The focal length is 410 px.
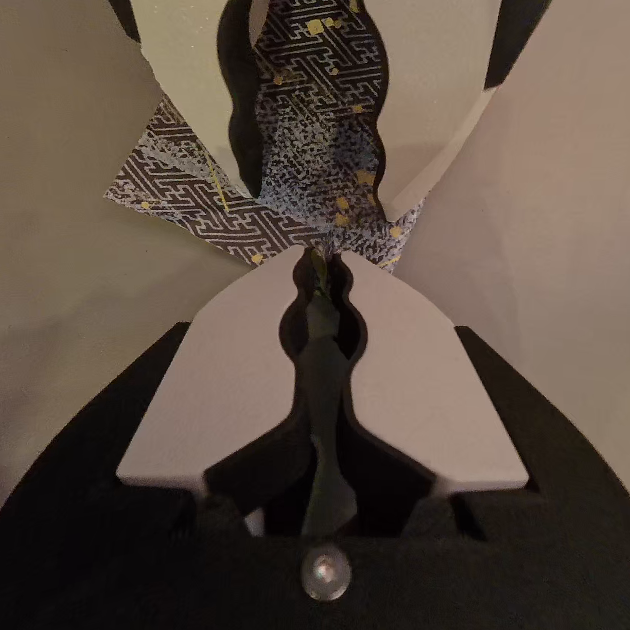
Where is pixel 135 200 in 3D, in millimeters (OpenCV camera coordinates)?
(-65, -42, 151)

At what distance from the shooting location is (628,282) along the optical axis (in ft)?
0.45

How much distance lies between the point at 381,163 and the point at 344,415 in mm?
72

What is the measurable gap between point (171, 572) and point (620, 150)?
0.566ft

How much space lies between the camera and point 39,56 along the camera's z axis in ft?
0.51

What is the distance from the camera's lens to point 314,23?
14.6 centimetres

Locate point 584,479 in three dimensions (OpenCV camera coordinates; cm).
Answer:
(4.2, 2.5, 6.5)

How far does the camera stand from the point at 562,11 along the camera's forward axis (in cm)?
13.7

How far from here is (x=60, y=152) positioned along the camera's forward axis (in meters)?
0.16

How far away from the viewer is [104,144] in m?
0.15

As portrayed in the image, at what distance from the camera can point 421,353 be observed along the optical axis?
3.42 inches

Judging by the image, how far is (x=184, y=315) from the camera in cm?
15.3

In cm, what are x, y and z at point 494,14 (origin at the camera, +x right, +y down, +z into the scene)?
(3.4, -5.7, 7.3)

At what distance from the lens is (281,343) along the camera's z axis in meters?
0.09

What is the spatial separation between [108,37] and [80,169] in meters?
0.05
